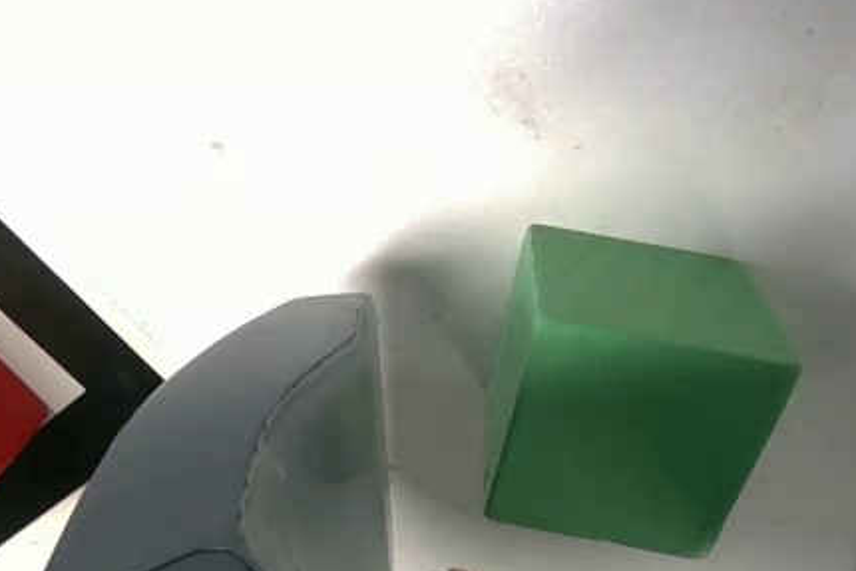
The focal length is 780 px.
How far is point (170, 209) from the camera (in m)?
0.157
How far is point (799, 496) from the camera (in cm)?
16.9
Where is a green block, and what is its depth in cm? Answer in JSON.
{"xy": [642, 394], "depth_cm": 11.6}
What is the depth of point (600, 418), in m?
0.119
